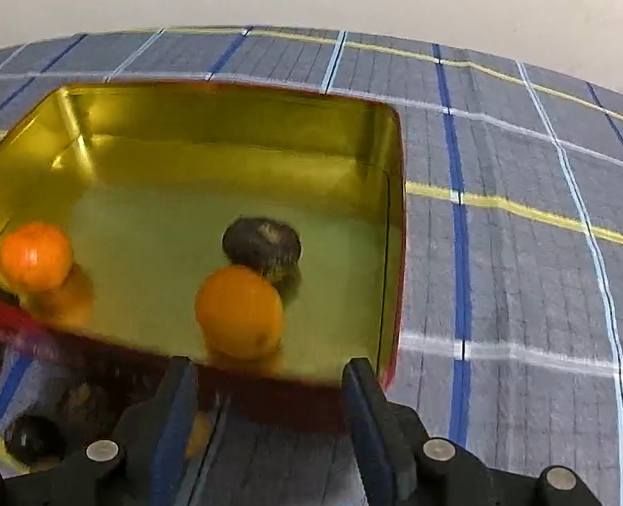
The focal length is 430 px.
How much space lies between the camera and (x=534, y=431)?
0.169 metres

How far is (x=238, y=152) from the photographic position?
0.277 m

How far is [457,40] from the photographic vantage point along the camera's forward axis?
53.5 centimetres

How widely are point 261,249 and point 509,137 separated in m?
0.246

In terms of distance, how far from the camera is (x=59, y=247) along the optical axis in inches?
7.37

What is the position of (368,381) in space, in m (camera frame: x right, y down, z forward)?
(0.015, 0.032, 0.102)

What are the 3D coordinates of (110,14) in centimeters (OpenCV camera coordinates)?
(-30.2, -37.6, 53.7)

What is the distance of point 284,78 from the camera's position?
1.160ft

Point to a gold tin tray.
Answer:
(202,122)

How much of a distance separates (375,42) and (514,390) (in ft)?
1.237

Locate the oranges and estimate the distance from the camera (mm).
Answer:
[35, 256], 178 mm

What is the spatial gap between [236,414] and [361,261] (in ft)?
0.342

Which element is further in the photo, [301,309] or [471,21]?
[471,21]

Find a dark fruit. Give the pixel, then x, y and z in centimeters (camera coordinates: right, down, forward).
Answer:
[261,240], at (-2.3, -0.6, 19.5)

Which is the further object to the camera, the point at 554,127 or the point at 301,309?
the point at 554,127

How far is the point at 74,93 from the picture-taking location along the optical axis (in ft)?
0.830

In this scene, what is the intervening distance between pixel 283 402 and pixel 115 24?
0.649 metres

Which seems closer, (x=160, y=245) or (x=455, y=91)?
(x=160, y=245)

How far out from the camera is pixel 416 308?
210 millimetres

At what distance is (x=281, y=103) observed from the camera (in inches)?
9.89
